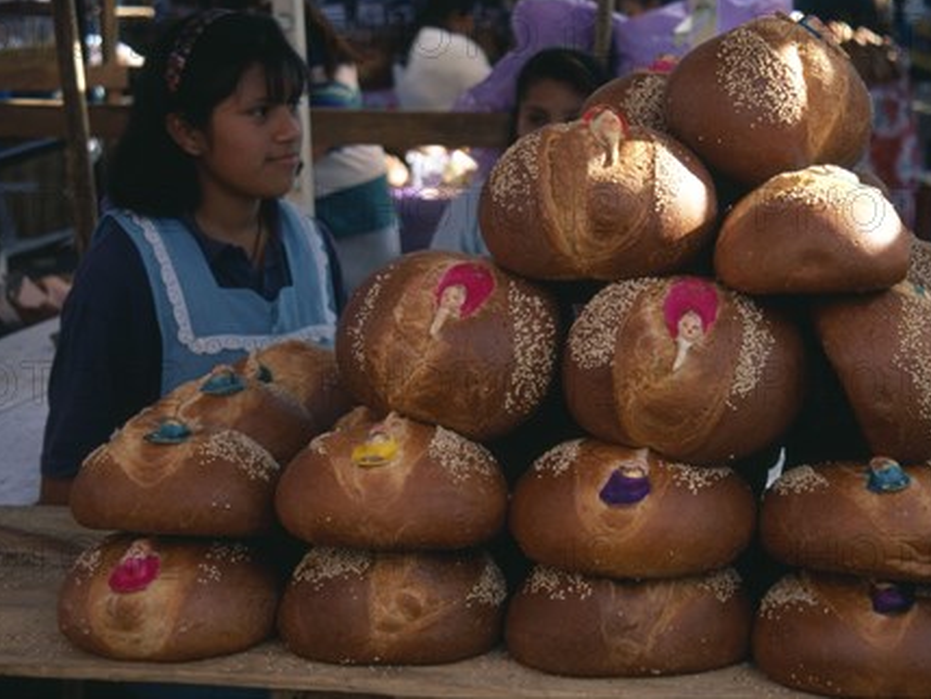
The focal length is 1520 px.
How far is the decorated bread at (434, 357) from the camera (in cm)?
183.9
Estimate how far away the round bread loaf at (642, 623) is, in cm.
176.6
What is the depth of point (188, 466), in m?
1.867
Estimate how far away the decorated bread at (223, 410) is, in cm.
202.1
